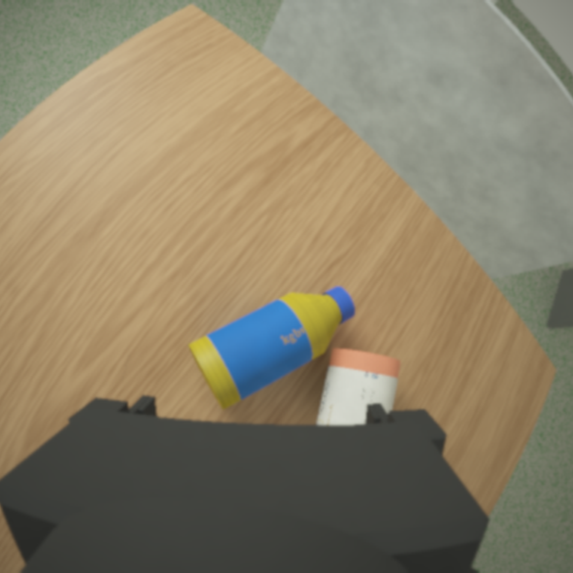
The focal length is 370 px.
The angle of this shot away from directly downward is 20 deg.
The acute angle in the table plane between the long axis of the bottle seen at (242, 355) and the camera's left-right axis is 28 deg.
